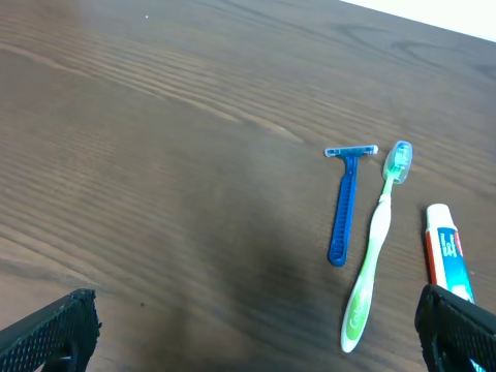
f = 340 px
Counting only the direction the gripper points, the toothbrush at pixel (400,155) is ahead of the jaw tips by 0.20m.
Compared with the jaws, the blue razor is off to the right.
Only counting the approach direction, the blue razor is forward of the fingertip plane by 0.21m.
In this image, the toothbrush at pixel (400,155) sits on the gripper's right.
